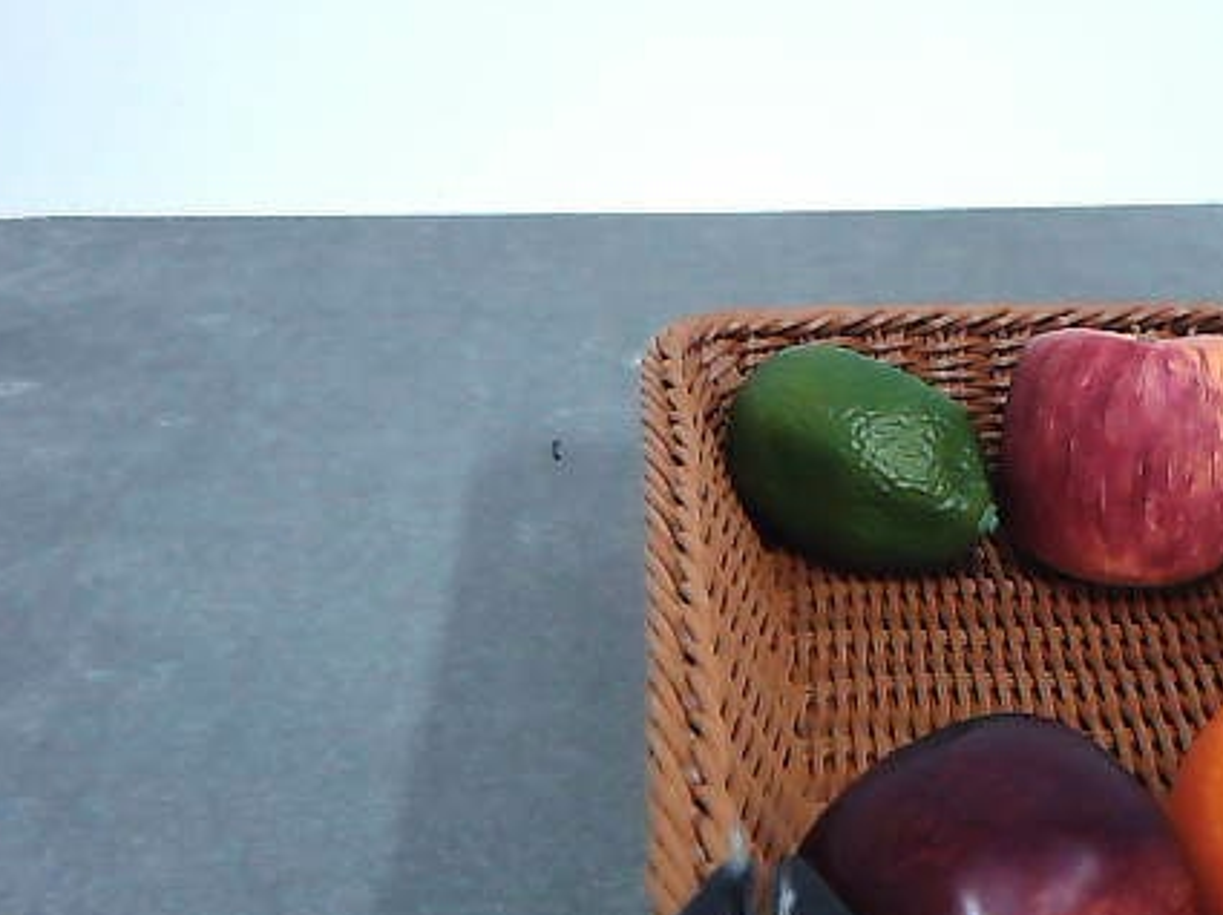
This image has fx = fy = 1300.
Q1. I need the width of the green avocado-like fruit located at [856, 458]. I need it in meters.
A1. Best guess: 0.080 m.

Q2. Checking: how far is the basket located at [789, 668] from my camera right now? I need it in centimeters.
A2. The depth is 33.6 cm.

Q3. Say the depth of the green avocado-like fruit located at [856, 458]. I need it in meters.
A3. That's 0.349 m.

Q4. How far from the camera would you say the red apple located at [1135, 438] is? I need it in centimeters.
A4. Looks like 33.3 cm.

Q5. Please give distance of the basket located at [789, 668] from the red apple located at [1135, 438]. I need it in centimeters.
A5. ~10.6 cm

